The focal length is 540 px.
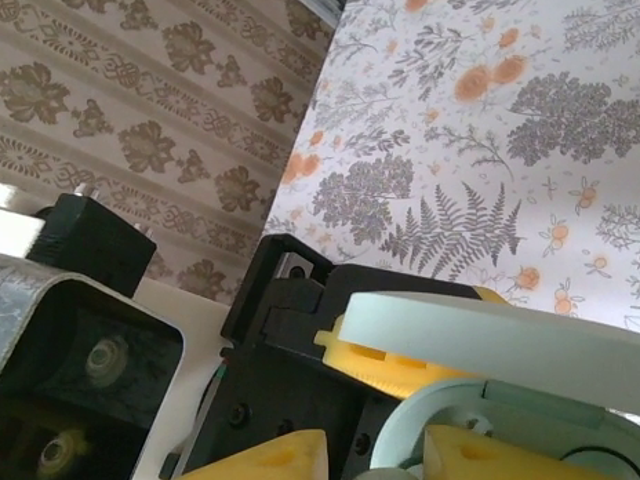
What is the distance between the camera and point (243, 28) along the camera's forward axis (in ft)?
2.498

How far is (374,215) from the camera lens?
1.896ft

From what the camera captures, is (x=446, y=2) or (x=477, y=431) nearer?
(x=477, y=431)

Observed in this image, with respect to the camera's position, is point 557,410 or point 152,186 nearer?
point 557,410

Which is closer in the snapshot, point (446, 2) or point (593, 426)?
point (593, 426)

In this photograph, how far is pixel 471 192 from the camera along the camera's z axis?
1.611ft

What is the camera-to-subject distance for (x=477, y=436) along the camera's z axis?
0.082 metres

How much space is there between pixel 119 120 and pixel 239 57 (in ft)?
0.623

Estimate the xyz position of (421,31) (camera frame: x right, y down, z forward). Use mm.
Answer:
(119, -245, 625)

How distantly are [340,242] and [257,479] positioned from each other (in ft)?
1.759

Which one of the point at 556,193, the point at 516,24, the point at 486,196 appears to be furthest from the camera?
the point at 516,24

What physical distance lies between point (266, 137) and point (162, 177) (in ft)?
0.551

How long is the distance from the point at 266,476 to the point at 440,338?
0.100ft

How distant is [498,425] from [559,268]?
35.4cm

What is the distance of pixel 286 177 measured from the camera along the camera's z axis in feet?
2.404

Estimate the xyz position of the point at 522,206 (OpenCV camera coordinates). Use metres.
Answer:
(0.172, -0.029, 0.446)

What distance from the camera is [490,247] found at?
1.495 ft

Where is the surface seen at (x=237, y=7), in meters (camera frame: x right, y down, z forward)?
(-0.111, -0.318, 0.752)

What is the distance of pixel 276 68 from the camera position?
31.52 inches

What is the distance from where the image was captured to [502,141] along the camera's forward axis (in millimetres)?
484

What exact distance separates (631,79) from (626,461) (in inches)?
16.63

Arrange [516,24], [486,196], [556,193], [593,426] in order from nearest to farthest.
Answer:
1. [593,426]
2. [556,193]
3. [486,196]
4. [516,24]

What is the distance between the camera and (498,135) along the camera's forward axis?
0.489 metres
